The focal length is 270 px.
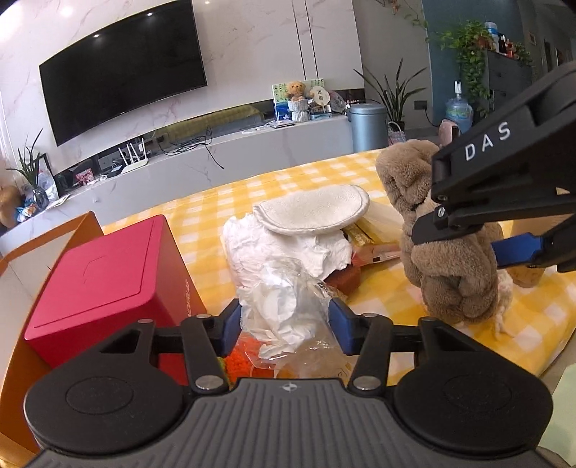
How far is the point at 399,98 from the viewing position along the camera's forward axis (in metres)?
1.74

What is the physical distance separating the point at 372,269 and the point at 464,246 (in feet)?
0.54

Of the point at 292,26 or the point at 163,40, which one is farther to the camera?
the point at 292,26

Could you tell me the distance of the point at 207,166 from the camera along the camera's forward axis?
1536mm

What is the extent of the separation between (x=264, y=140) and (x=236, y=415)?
1.64m

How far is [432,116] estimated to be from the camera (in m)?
2.06

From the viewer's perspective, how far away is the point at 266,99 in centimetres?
165.4

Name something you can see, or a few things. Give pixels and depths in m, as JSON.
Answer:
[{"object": "orange carton", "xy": [86, 227], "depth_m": 0.245}]

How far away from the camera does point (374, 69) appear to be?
1728mm

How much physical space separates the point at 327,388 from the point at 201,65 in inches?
69.87

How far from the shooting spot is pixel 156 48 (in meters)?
1.18

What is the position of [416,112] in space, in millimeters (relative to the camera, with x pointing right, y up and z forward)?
(1132, 1149, 2008)

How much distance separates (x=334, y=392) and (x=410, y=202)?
5.53 inches

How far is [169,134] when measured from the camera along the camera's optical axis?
1.58 m

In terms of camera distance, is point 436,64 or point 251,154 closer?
point 251,154

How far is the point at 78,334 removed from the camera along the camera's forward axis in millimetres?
115

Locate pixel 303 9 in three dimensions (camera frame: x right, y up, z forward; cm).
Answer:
(9.8, 160.1, 134.4)
